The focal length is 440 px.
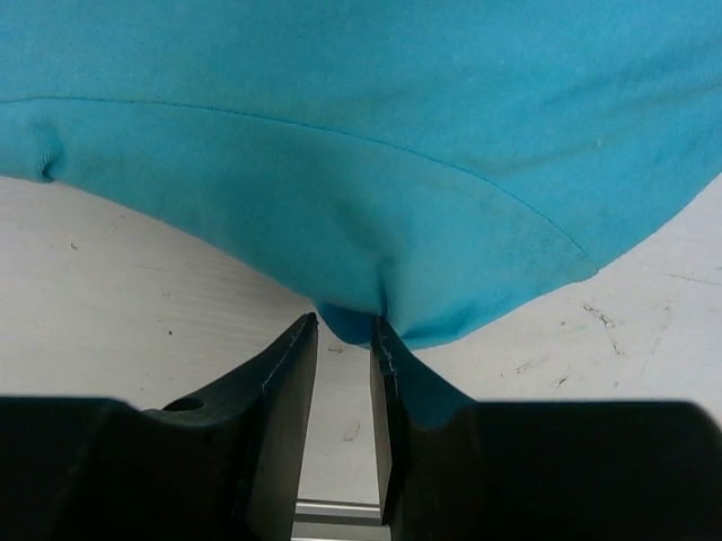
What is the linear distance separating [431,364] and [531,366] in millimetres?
43

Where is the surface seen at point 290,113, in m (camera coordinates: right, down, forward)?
(-0.019, -0.044, 0.118)

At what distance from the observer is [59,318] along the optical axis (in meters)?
0.156

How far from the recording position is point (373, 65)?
0.370ft

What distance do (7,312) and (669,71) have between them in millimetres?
222

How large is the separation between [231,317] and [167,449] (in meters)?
0.119

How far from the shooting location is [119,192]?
0.126 meters

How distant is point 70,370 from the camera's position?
6.70 inches

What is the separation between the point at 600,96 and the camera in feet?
0.398

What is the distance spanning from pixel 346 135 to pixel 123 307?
0.329 feet

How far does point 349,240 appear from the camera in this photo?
5.51 inches

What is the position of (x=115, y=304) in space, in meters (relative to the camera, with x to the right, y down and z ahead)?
(-0.087, 0.010, 0.155)

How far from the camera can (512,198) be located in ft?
0.443

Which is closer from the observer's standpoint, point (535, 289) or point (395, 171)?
point (395, 171)

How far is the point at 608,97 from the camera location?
0.399 feet

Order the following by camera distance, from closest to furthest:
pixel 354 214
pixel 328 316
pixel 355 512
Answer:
pixel 354 214 < pixel 328 316 < pixel 355 512

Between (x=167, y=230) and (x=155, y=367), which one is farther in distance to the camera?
(x=155, y=367)

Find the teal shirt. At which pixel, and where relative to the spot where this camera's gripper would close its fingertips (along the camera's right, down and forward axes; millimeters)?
(361,170), offset (6, -47, -22)
